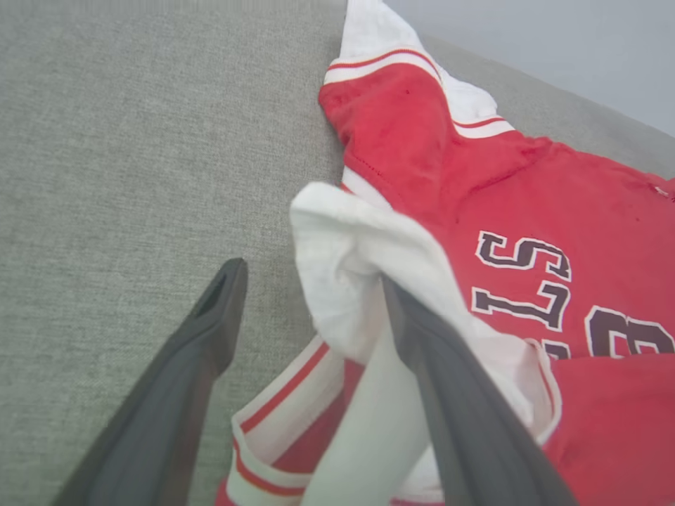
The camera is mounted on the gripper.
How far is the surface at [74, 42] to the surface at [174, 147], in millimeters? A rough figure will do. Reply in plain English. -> The vector from the surface at [74, 42] to the surface at [174, 147] has a length of 92 millimeters.
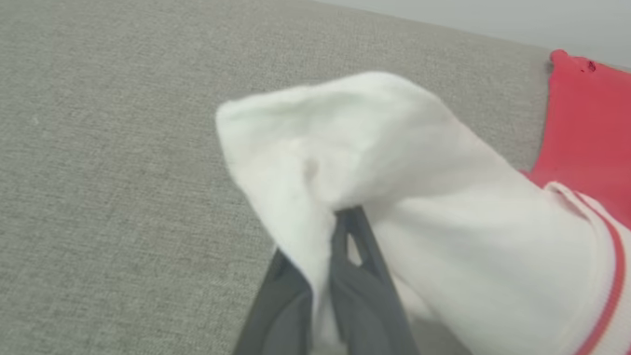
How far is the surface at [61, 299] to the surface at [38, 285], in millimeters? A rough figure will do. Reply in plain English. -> The vector from the surface at [61, 299] to the surface at [38, 285] has a length of 12 millimeters.
